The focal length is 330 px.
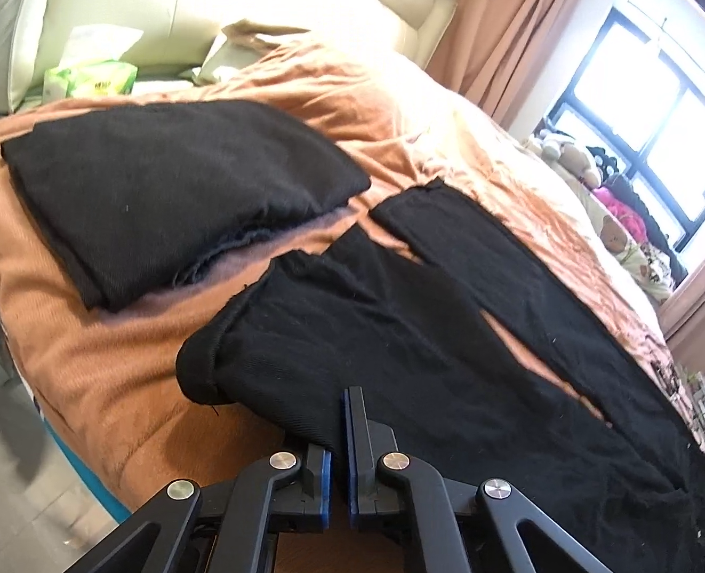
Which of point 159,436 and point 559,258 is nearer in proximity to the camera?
point 159,436

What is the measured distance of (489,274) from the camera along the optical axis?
14.24 inches

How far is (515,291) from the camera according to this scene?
364 mm

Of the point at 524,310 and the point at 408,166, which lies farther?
the point at 408,166

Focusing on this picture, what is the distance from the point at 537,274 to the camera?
1.444 ft

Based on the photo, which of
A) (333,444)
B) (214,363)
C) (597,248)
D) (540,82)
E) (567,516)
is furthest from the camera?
(540,82)

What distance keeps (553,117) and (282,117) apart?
235.5cm

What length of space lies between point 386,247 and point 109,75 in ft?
1.484

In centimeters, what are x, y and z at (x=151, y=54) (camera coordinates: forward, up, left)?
(40.4, 43.8, 35.6)

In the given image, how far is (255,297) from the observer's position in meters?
0.175

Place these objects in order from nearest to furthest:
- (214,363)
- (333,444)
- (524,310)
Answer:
(333,444)
(214,363)
(524,310)

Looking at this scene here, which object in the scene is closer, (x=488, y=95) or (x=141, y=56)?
(x=141, y=56)

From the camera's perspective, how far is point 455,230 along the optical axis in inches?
15.89

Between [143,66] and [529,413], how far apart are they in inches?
30.02

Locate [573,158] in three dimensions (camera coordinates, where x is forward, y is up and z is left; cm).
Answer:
(124.6, 63.9, -107.7)

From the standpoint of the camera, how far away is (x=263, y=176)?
0.825 ft

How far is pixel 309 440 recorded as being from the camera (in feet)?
0.272

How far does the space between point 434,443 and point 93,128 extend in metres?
0.360

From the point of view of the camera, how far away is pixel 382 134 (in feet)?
1.606

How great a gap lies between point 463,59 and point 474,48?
8.6 cm

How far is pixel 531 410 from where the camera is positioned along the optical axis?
22.1 cm

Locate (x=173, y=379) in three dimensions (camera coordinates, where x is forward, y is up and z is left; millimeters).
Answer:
(135, -44, 85)

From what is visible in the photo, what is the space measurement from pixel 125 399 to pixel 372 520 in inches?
4.76
